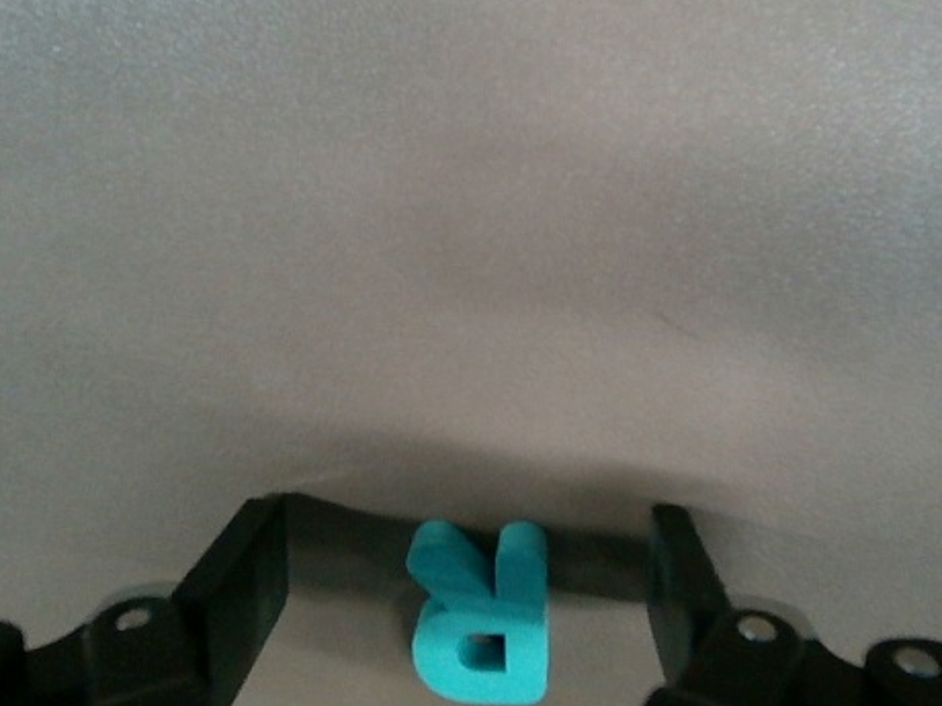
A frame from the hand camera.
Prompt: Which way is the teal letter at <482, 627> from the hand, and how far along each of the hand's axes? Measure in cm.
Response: Right by 0.4cm, then down by 0.5cm, then back by 1.8cm.

